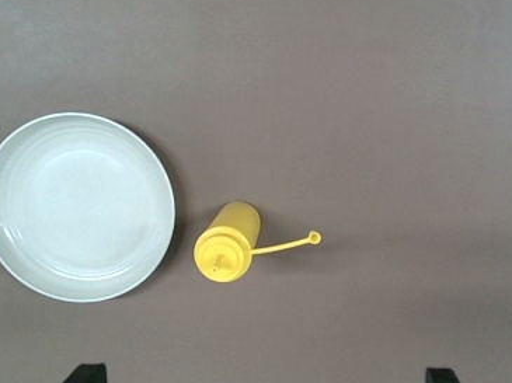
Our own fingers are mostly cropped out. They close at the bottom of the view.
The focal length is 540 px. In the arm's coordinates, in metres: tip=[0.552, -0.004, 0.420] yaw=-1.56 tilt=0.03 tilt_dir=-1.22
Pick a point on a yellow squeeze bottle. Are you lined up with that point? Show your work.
Yellow squeeze bottle: pixel (226, 250)
Going straight down, the gripper lands at: (283, 196)
Error right in the image ~ -0.044 m
Error up in the image ~ -0.024 m
Image right, in the arm's axes = (cos(yaw), sin(yaw)) = (cos(-1.56), sin(-1.56)) = (0.011, -1.000)
Image up, in the arm's axes = (-sin(yaw), cos(yaw)) = (1.000, 0.011)
Move = error right * image right + error up * image up = -0.044 * (0.011, -1.000) + (-0.024) * (1.000, 0.011) = (-0.024, 0.044) m
New position = tip + move = (0.552, -0.004) + (-0.024, 0.044) = (0.528, 0.040) m
Distance to move = sqrt((-0.024)**2 + 0.044**2) = 0.050 m
Lined up (within 0.02 m)? 0.050 >= 0.02, so no
